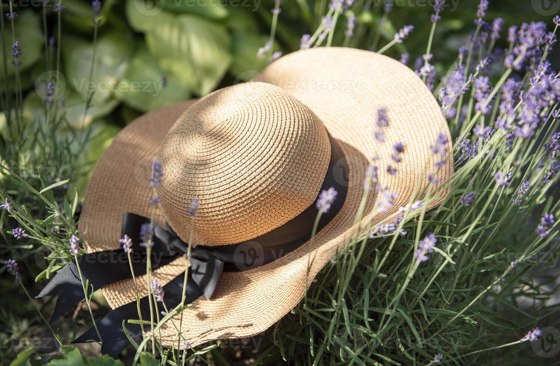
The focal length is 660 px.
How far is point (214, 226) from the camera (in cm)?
63.1
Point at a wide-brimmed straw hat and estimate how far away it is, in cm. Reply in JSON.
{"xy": [268, 179], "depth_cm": 60.2}
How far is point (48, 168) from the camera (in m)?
0.792
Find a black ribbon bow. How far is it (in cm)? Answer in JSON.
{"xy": [198, 267], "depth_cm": 65.5}
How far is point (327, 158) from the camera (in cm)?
63.6
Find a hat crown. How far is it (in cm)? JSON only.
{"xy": [241, 163], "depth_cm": 60.4}
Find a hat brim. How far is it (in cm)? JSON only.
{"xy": [342, 117], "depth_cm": 70.4}
